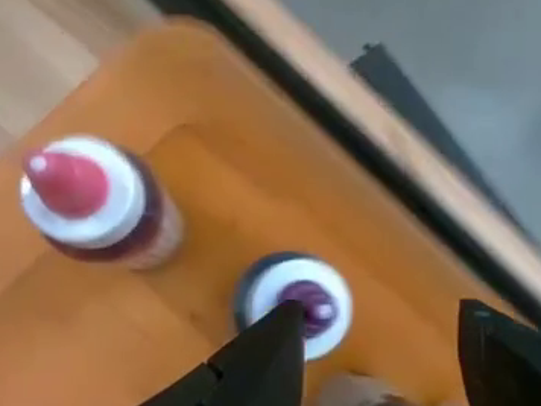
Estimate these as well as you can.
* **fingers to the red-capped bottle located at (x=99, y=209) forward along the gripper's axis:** 1.9 cm
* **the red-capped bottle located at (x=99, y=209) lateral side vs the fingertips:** Left
